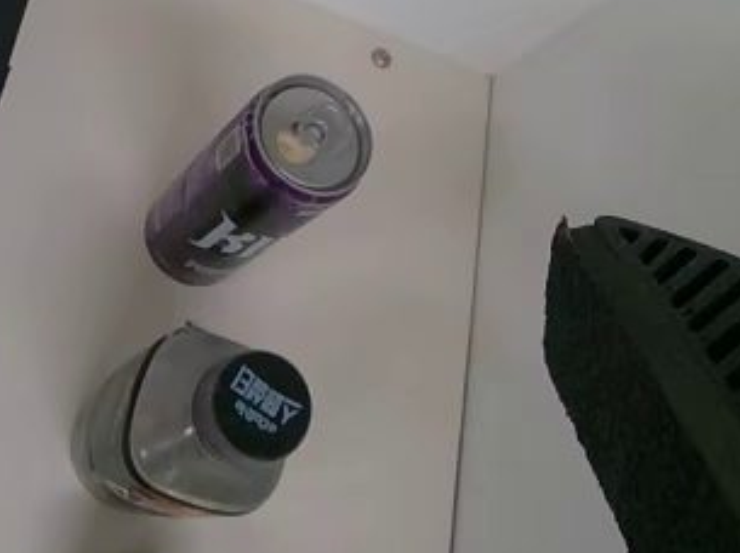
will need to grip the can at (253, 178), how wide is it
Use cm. 5.4
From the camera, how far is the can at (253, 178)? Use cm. 39.2
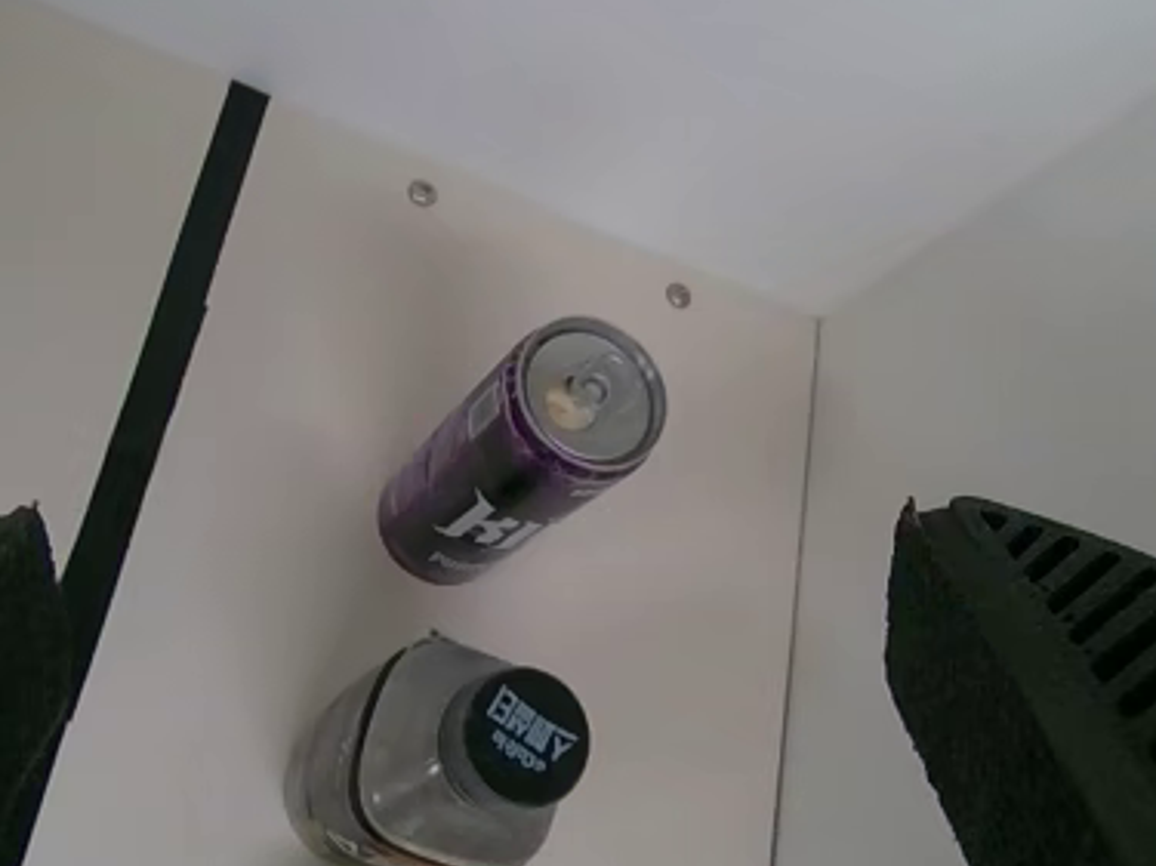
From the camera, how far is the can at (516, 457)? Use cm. 39.5
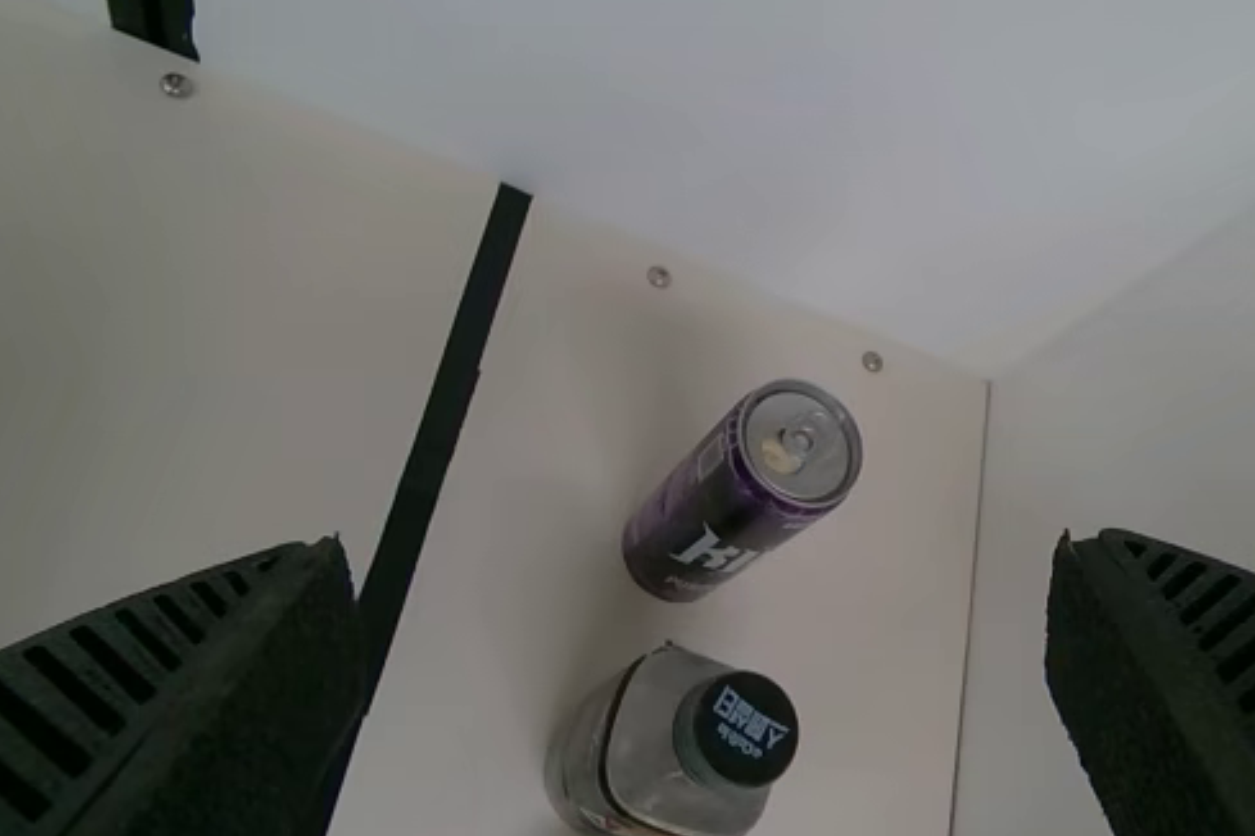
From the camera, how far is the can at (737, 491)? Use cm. 39.3
